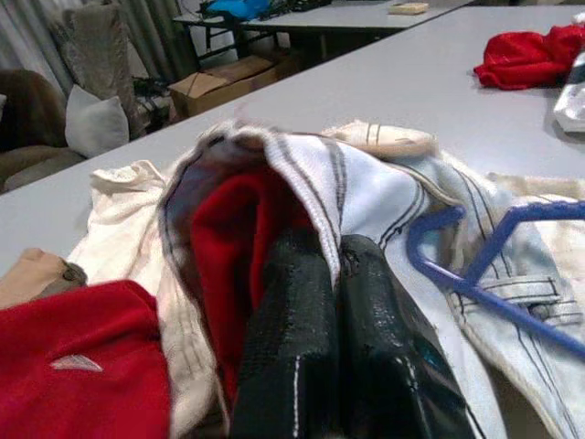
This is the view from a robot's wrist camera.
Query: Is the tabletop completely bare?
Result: No, there are clothes and other items on it.
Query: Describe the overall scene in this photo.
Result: A black gripper reaches into a pile of clothing on a pale grey table, with light denim and red fabric around it and a blue-purple plastic frame on the right. More red cloth lies farther back on the table. In the background are a cardboard box, a seat with a pale cushion, curtains and another table.
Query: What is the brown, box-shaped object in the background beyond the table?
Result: A cardboard box
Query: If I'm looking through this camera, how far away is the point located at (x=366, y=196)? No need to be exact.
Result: 11 centimetres
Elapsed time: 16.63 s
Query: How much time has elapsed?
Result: The elapsed time is 16.63 s.
